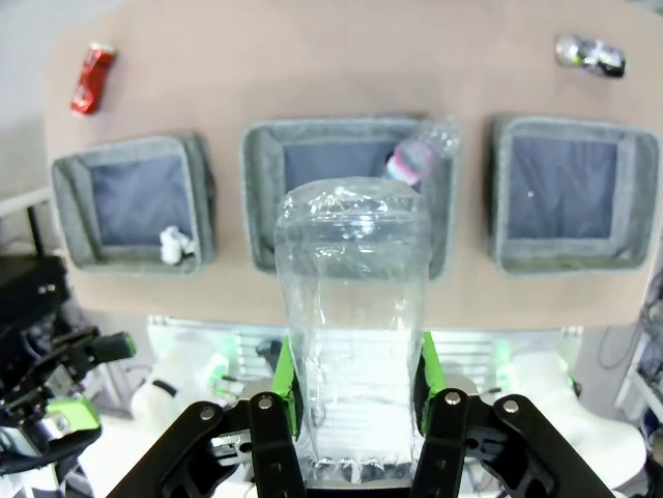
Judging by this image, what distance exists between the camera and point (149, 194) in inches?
23.83

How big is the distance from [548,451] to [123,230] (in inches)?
28.26

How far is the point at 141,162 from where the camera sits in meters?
0.586

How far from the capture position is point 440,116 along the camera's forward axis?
51.1 cm

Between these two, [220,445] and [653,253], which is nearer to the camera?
[220,445]

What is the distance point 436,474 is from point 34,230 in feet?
7.370

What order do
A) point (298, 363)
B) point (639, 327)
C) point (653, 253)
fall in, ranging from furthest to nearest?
1. point (639, 327)
2. point (653, 253)
3. point (298, 363)

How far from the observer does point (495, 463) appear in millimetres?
92

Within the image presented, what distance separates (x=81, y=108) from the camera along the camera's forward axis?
524 millimetres

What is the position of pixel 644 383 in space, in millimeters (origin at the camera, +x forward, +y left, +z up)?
(1393, -1629, -632)

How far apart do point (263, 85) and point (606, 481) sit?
0.831 m

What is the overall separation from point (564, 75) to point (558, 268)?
11.80 inches

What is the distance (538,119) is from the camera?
41.4 centimetres

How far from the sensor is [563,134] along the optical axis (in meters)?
0.482

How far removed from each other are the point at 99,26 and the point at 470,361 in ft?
3.409

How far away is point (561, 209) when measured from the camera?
1.722 feet

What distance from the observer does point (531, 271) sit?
50.0 centimetres

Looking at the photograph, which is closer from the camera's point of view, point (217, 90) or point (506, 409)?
point (506, 409)

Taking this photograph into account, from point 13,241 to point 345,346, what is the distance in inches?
100.50

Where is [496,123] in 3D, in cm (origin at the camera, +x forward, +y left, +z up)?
(47.7, -23.6, 19.2)

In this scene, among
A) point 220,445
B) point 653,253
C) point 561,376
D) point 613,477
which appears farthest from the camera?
point 561,376

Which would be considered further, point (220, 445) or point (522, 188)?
point (522, 188)

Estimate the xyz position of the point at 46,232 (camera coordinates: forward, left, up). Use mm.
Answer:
(1701, 1574, 153)
